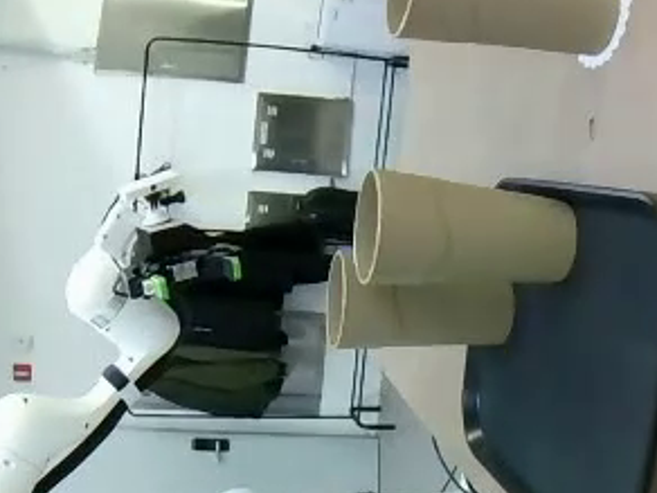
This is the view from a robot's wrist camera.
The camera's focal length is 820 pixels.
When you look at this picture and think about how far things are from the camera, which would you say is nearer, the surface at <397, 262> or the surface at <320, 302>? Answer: the surface at <397, 262>
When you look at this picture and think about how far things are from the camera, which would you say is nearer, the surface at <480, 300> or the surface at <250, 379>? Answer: the surface at <480, 300>
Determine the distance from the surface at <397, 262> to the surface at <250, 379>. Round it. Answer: 3.7 m
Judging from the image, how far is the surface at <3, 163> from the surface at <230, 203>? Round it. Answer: 1.3 m
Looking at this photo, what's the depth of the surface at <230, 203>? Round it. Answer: 4.5 m
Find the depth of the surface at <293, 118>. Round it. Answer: 4.5 m
